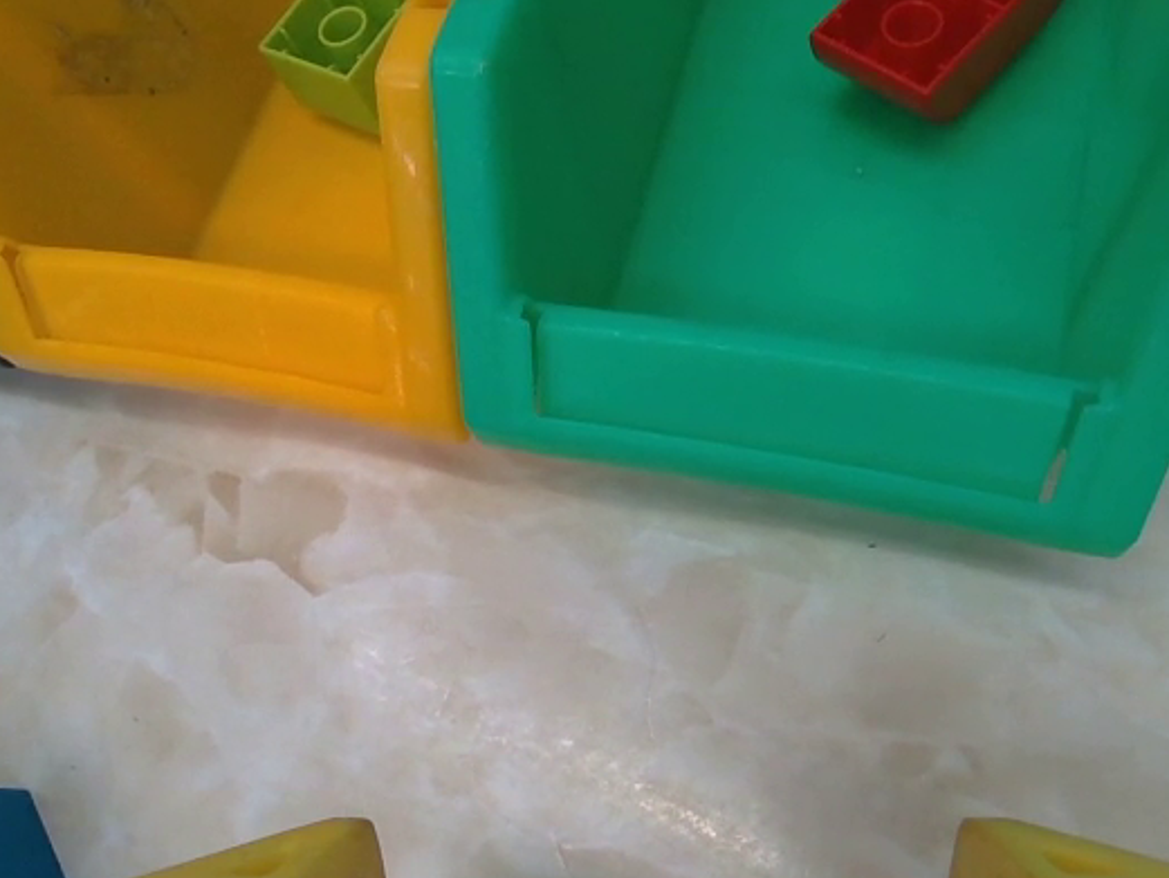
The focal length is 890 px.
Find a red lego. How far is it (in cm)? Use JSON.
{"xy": [927, 43], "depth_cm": 18.7}
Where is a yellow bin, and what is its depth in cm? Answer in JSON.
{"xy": [160, 223], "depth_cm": 22.4}
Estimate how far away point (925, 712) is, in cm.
16.8
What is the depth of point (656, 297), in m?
0.203
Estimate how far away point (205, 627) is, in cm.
20.3
